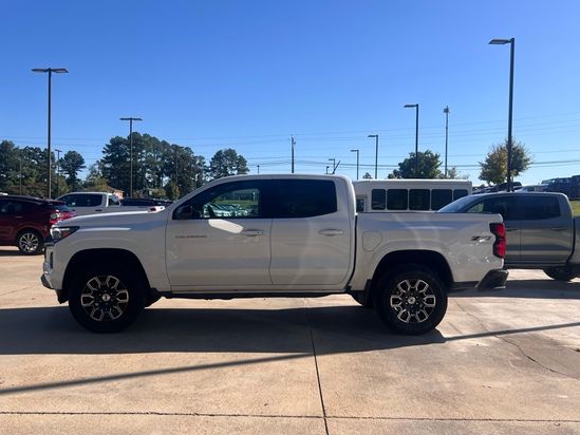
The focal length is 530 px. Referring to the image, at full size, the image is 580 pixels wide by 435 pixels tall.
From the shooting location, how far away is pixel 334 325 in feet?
23.5

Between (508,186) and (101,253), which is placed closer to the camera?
(101,253)

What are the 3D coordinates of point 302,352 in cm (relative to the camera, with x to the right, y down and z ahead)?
(14, 149, 591)

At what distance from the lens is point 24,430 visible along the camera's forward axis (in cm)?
380

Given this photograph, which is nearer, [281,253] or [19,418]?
[19,418]

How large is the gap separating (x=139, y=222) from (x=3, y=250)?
503 inches

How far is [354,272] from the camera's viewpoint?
6.51 metres

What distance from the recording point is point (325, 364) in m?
5.47

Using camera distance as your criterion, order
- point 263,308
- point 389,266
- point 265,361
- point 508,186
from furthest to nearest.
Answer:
point 508,186, point 263,308, point 389,266, point 265,361

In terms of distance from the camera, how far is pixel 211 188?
6.54 metres

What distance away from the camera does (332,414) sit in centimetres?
423

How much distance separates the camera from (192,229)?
6384mm

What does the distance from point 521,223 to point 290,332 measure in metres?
6.18

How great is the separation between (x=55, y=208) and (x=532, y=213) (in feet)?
41.8

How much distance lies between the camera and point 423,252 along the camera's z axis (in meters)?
6.66

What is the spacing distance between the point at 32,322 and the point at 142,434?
4.01m

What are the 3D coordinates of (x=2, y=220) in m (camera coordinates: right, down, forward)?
(-8.47, 0.08, 15.48)

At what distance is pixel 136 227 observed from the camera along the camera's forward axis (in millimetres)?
6369

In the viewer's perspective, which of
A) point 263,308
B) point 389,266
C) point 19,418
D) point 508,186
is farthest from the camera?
point 508,186

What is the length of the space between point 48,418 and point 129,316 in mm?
2409

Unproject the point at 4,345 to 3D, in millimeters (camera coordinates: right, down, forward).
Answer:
(-3205, 1443, 5895)

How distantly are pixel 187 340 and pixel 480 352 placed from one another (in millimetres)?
3348

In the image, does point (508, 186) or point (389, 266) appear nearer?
point (389, 266)
